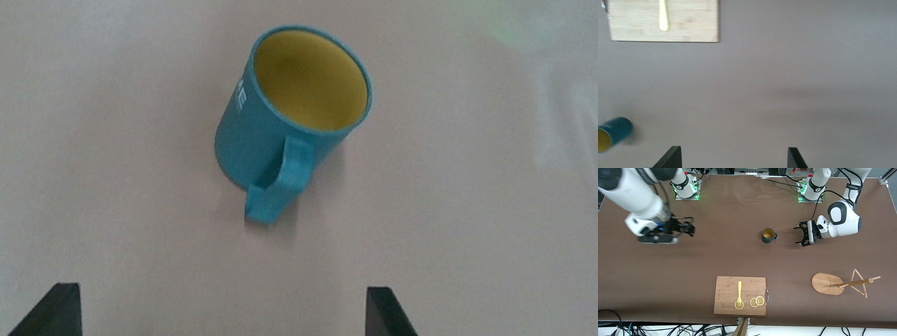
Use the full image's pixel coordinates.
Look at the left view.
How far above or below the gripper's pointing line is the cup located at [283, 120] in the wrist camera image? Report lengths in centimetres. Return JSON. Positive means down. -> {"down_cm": -4.9}
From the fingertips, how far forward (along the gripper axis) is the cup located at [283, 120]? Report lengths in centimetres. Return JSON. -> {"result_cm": 10.8}
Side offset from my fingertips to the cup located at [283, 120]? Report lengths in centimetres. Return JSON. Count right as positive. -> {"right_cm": 2.6}
